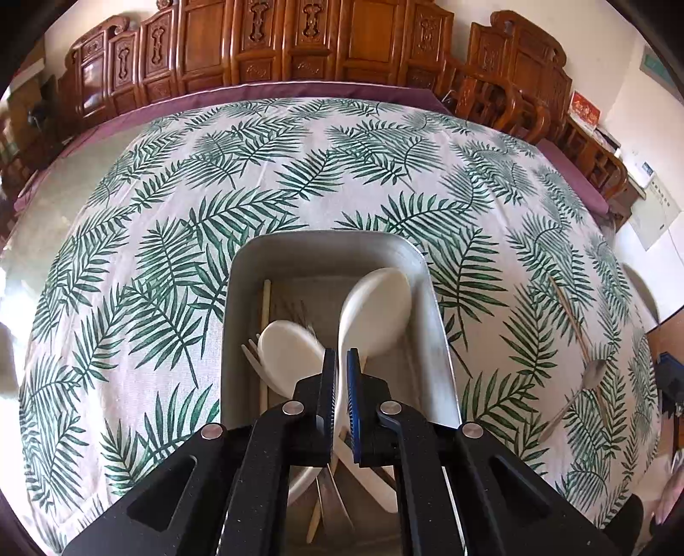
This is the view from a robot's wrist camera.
what depth is the point at (484, 266) at
Use millimetres.
Answer: It's about 238 millimeters away.
the depth at the point at (204, 360)? Use millimetres.
Answer: I'd say 168 millimeters.
which is nearer, the point at (541, 272) or the point at (368, 462)
Answer: Looks like the point at (368, 462).
